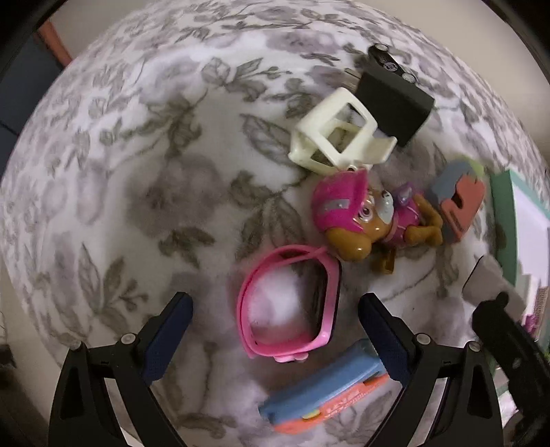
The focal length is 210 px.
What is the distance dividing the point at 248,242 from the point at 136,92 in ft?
0.60

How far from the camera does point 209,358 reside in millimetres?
104

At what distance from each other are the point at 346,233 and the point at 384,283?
0.05 m

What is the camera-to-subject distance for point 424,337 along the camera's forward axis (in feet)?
0.21

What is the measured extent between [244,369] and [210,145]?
13.8 cm

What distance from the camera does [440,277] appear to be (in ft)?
0.36

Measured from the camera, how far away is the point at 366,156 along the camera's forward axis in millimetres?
98

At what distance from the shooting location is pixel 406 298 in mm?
109

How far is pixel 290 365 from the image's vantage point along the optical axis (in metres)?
0.10

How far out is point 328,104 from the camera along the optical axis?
9.4 cm

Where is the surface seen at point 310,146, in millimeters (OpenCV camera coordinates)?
(20, -50, 108)

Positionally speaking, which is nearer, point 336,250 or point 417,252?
point 336,250

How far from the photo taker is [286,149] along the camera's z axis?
122mm

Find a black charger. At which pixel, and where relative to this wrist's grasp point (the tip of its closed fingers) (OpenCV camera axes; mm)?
[392,100], offset (74, -120, -34)

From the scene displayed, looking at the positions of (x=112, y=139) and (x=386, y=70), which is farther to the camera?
(x=112, y=139)

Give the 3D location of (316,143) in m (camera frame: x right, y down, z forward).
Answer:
(0.021, -0.046, 0.096)

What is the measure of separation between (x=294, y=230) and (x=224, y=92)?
0.384 ft
